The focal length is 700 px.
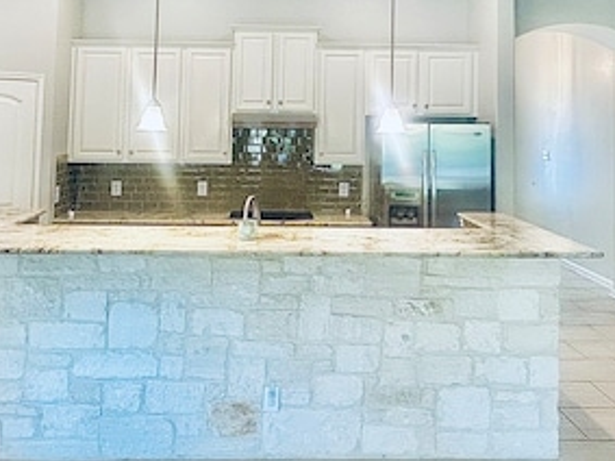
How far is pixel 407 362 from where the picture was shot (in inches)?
143

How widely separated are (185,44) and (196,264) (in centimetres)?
281

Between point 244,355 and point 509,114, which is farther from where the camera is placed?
point 509,114

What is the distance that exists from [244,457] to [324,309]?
809 mm

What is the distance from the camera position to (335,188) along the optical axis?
20.2 ft

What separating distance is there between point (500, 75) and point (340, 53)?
1.28 meters

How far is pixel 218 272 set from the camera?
11.3 feet

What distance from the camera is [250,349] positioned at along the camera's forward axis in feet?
11.5

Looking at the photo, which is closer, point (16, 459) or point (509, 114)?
point (16, 459)

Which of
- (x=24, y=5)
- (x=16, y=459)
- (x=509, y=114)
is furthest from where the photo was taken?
(x=509, y=114)

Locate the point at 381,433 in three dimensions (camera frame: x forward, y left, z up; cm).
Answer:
(368, -32, -95)

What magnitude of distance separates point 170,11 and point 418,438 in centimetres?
402

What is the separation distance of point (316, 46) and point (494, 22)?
4.66ft

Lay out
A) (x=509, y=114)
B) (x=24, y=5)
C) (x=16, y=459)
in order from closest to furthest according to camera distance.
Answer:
(x=16, y=459) → (x=24, y=5) → (x=509, y=114)

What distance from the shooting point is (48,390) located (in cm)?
337

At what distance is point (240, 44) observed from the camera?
5644mm

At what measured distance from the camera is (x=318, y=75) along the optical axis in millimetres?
5784

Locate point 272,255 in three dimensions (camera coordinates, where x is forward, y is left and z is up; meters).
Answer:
(3.25, 0.17, -0.10)

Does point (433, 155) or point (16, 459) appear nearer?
point (16, 459)

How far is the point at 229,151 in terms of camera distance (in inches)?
227

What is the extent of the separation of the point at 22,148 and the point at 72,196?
3.00 ft

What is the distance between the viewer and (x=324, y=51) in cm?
578

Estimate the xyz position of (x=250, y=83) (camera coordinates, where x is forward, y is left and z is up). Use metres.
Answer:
(5.70, 0.48, 1.23)
